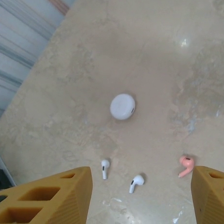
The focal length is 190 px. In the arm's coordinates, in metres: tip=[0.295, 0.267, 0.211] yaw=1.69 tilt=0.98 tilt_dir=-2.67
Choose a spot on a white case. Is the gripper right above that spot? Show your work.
White case: at (123, 107)
Going straight down, the gripper lands at: (210, 186)
Error right in the picture ~ -0.130 m
Error up in the picture ~ 0.132 m
Picture right, in the arm's axes = (cos(yaw), sin(yaw)) = (cos(1.69), sin(1.69)) = (-0.119, 0.993)
Picture up, in the arm's axes = (-sin(yaw), cos(yaw)) = (-0.993, -0.119)
Move = error right * picture right + error up * picture up = -0.130 * (-0.119, 0.993) + 0.132 * (-0.993, -0.119) = (-0.116, -0.145) m
New position = tip + move = (0.295, 0.267) + (-0.116, -0.145) = (0.179, 0.122) m
Length of the move = sqrt((-0.116)**2 + (-0.145)**2) = 0.186 m
Lined up (within 0.02 m)? 0.186 >= 0.02, so no
